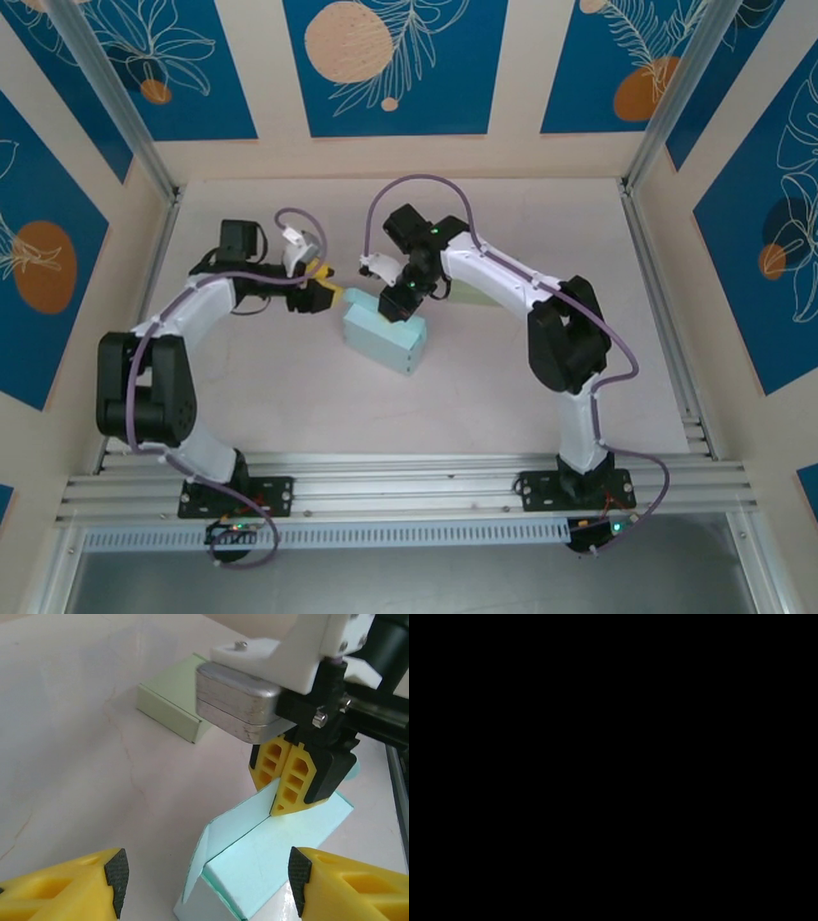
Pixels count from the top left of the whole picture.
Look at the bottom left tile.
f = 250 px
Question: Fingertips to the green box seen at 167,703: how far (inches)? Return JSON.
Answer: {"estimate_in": 10.7}

